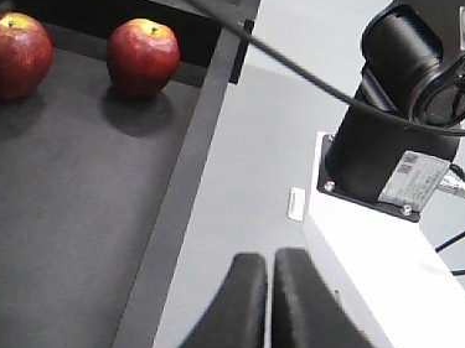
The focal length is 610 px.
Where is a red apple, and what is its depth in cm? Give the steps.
Location: (143, 53)
Opposite edges: (143, 19), (143, 95)
Size in pixels = 95 − 19 = 76 px
Real size ≈ 8.2 cm
Depth = focal length × real size ÷ size in pixels = 610 × 8.2 ÷ 76 = 65.8 cm
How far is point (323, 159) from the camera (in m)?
0.549
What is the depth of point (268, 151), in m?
1.779
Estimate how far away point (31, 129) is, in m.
0.606
